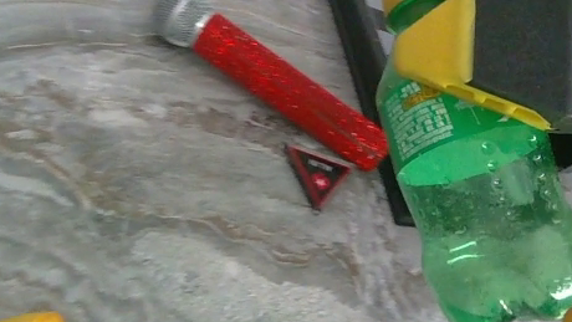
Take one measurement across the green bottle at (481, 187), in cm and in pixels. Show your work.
True span ≈ 5.6 cm
Edge pixels: (409, 208), (555, 166)
Span in the image = √((555 − 409)² + (208 − 166)²) = 152 px
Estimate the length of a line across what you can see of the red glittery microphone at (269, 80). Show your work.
True span ≈ 3.9 cm
Edge pixels: (258, 98), (284, 59)
Span in the image = √((284 − 258)² + (98 − 59)²) = 47 px
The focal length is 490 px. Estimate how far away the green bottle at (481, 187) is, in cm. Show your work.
Distance from the camera = focal length × true span ÷ span in the image = 490 × 5.6 ÷ 152 = 18.1 cm
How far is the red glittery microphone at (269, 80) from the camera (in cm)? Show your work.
Distance from the camera = focal length × true span ÷ span in the image = 490 × 3.9 ÷ 47 = 40.7 cm
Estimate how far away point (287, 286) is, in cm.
33.4
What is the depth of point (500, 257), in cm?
18.0
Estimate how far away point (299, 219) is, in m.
0.373
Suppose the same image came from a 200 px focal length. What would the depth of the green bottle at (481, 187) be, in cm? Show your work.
Distance from the camera = focal length × true span ÷ span in the image = 200 × 5.6 ÷ 152 = 7.4 cm
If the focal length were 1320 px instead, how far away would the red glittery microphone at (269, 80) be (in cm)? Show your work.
Distance from the camera = focal length × true span ÷ span in the image = 1320 × 3.9 ÷ 47 = 109.5 cm
